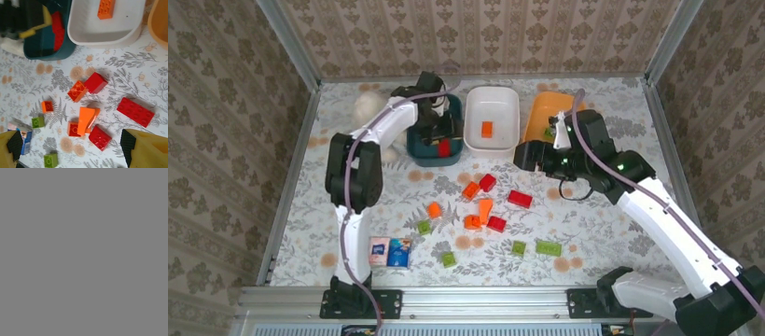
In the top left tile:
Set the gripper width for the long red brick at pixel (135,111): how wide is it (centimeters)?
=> 3.2 cm
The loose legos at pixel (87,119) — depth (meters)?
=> 0.307 m
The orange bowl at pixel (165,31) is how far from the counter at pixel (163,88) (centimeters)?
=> 11.0 cm
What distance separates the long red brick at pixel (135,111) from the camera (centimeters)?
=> 26.4 cm
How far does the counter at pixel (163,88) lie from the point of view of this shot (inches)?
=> 10.2 in
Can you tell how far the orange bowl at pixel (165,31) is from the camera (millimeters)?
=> 264 mm
